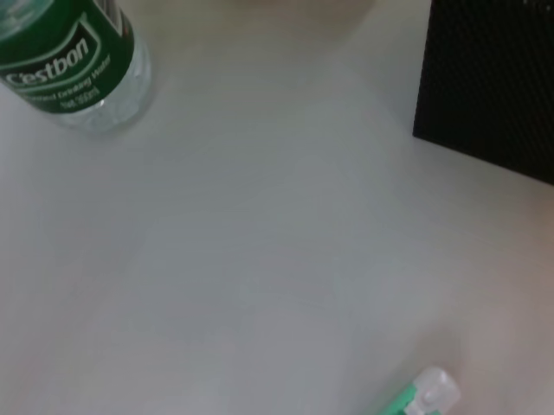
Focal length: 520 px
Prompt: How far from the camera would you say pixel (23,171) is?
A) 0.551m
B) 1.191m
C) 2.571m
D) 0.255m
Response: D) 0.255m

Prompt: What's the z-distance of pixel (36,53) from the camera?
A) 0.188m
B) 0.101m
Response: A) 0.188m

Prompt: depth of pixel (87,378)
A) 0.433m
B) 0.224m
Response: B) 0.224m

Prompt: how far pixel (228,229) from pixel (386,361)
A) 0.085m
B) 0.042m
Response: A) 0.085m

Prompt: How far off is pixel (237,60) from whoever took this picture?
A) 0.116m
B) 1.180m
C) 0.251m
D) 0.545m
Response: C) 0.251m

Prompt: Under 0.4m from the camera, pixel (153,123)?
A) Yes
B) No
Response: A) Yes

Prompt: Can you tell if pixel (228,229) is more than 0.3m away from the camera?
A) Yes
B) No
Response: B) No

